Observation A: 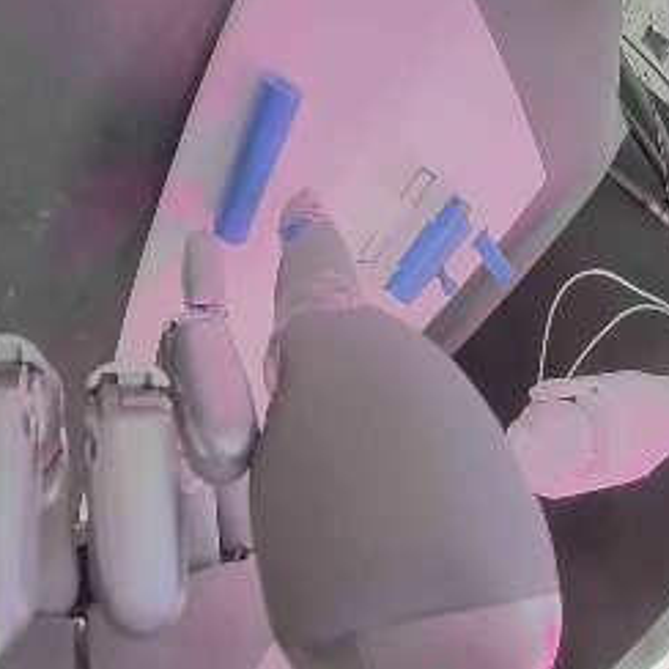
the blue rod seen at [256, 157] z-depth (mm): 112
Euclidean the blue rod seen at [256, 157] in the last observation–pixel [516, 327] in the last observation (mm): 767
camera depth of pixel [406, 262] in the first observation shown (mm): 229
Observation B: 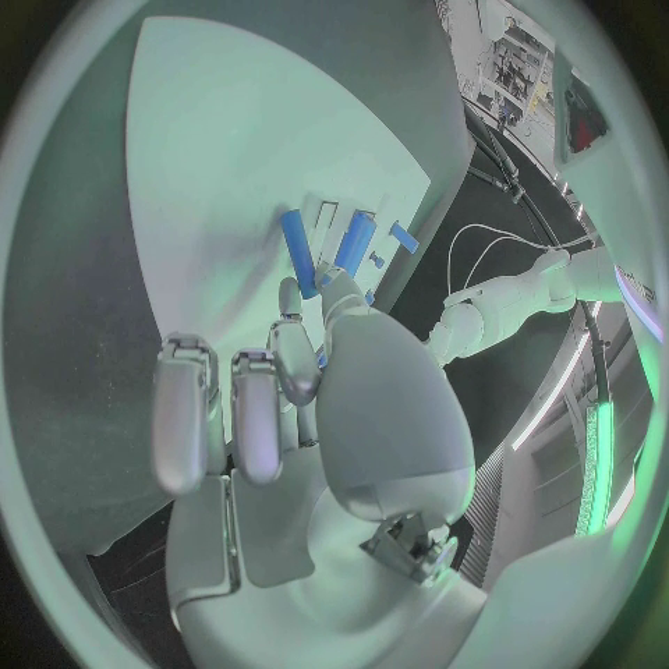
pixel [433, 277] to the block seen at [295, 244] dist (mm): 696
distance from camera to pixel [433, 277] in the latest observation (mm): 649
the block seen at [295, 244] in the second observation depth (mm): 116
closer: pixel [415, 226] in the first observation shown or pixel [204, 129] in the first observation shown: pixel [204, 129] in the first observation shown
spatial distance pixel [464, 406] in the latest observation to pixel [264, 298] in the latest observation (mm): 1070
